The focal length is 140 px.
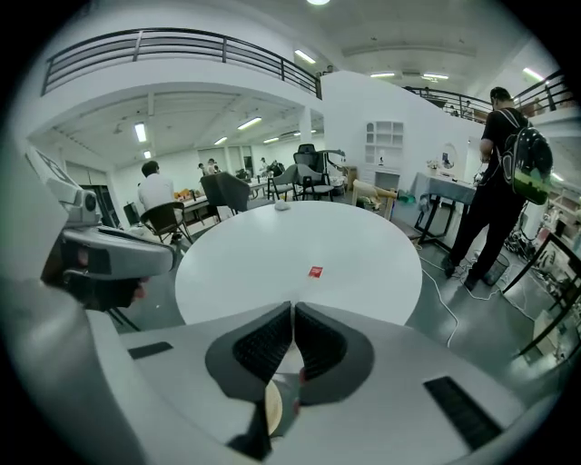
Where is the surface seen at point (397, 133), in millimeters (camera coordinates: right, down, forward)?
(2592, -2524, 2472)

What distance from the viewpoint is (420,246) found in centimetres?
124.8

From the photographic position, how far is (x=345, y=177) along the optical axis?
9.056ft

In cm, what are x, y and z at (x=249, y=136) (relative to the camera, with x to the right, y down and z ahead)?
(-181.0, -397.6, 478.1)

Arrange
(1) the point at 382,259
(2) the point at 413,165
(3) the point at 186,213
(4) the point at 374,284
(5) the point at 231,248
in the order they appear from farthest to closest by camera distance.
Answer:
(2) the point at 413,165 > (3) the point at 186,213 > (5) the point at 231,248 > (1) the point at 382,259 > (4) the point at 374,284

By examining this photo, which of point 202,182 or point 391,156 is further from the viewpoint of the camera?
point 391,156

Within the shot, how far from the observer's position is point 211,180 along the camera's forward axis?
1.423 meters

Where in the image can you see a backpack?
(508, 153)

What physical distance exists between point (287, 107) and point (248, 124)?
1368mm

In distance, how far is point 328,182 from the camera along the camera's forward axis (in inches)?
82.55

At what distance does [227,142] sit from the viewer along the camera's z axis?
469.5cm

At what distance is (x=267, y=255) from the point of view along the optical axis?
22.1 centimetres

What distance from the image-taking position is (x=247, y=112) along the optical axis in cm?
321.3

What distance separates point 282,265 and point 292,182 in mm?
2006

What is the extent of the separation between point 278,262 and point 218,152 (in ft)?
22.148

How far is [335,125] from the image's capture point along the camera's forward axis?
340.4cm

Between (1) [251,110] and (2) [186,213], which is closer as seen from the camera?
(2) [186,213]

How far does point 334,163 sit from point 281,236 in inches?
131.45
